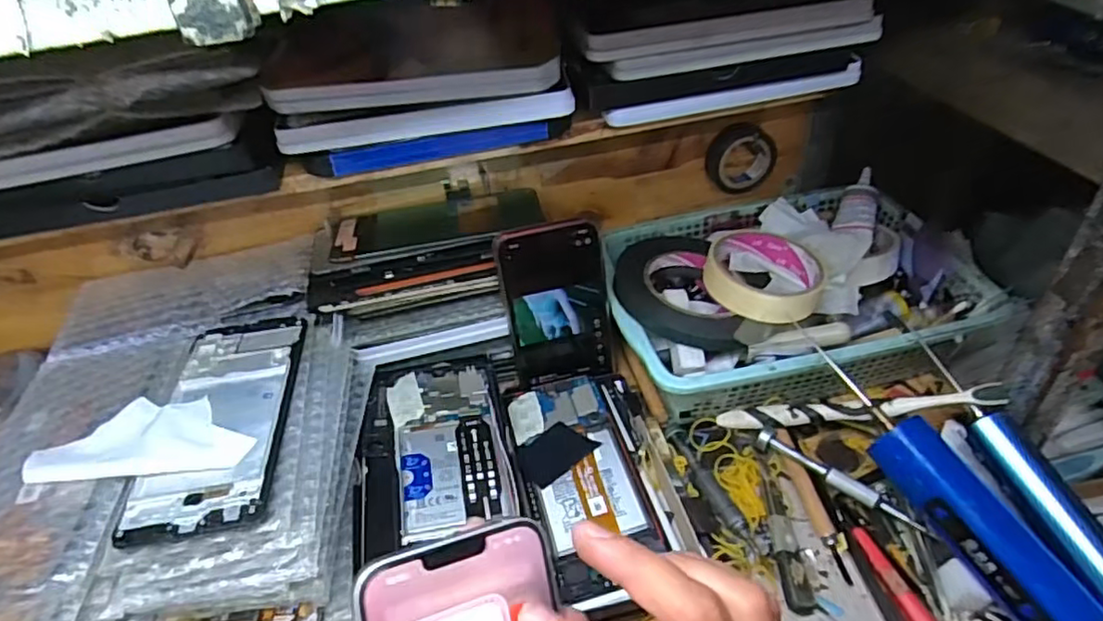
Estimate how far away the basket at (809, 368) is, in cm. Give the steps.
Endpoints: (627, 345), (995, 285)
True span ≈ 30.2 cm
Apparent span = √((995 - 627)² + (345 - 285)²) = 373 px
Focal length ≈ 630 px
Distance = focal length × true span / apparent span = 630 × 30.2 / 373 = 51.0 cm
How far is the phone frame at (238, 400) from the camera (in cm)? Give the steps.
Endpoints: (305, 320), (116, 546)
True span ≈ 16.9 cm
Apparent span = √((305 - 116)² + (546 - 320)²) = 295 px
Distance = focal length × true span / apparent span = 630 × 16.9 / 295 = 36.1 cm
